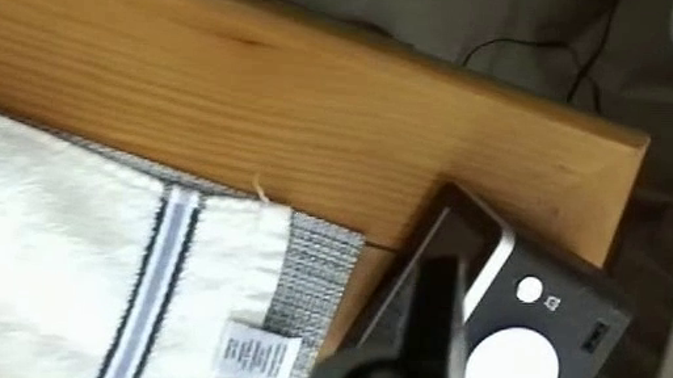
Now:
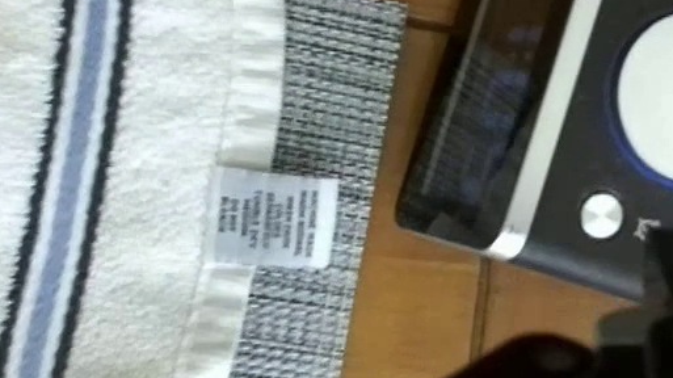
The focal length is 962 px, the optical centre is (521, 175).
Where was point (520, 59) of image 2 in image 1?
hidden
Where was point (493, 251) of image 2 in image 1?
out of view
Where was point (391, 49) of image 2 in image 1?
[350, 261]
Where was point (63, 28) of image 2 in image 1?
[154, 231]
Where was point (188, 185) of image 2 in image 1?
[211, 328]
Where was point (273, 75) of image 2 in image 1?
[274, 271]
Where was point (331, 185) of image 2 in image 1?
[299, 342]
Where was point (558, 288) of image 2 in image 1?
out of view
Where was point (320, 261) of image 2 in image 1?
out of view
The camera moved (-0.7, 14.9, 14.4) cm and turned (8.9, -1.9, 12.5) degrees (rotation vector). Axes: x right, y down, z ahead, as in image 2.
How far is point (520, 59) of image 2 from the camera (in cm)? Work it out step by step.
Same point in image 1: hidden, so can't triangulate
Depth ≈ 22.2 cm
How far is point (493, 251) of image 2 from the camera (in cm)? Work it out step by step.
Same point in image 1: out of view, so can't triangulate
Depth ≈ 21.3 cm
